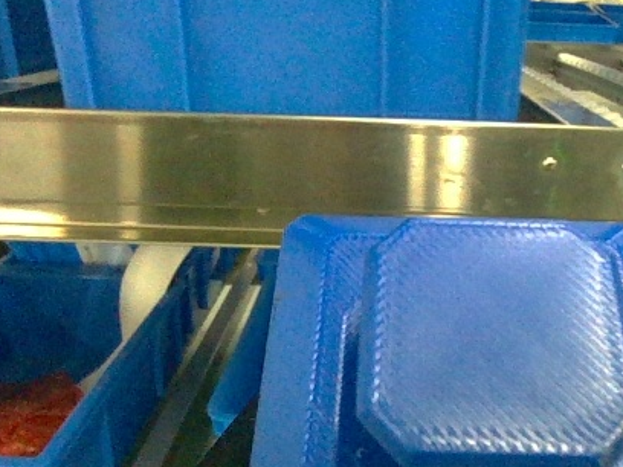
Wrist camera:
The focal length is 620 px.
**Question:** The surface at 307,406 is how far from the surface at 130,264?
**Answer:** Roughly 1.076 m in a straight line.

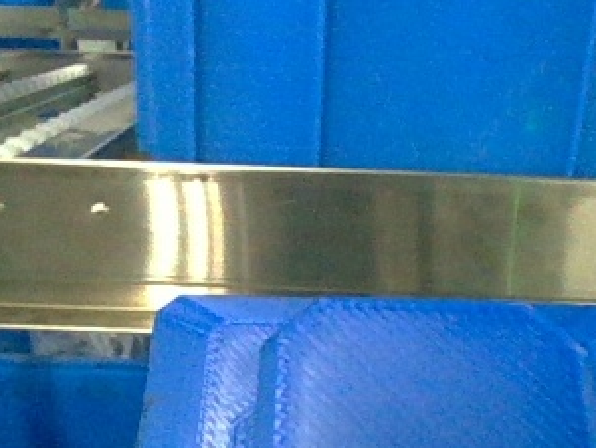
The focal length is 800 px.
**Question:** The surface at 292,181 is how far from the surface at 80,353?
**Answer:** Roughly 0.791 m in a straight line.

